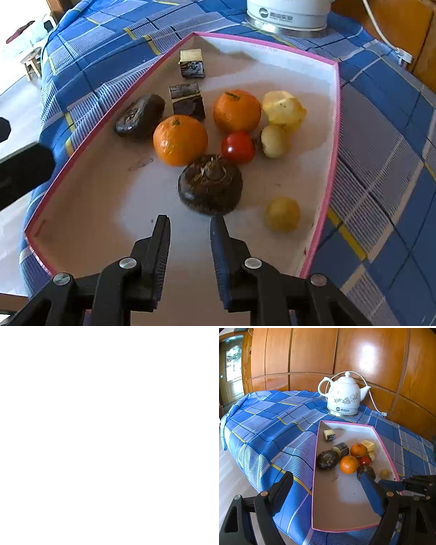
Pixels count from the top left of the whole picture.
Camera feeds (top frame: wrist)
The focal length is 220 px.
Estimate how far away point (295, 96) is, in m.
0.204
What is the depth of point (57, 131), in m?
0.246
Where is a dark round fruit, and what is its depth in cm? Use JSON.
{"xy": [211, 184], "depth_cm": 14.1}
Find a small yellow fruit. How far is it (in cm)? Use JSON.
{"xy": [283, 214], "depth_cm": 12.7}
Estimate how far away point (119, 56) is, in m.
0.280
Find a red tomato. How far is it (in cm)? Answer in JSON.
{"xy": [238, 147], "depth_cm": 15.6}
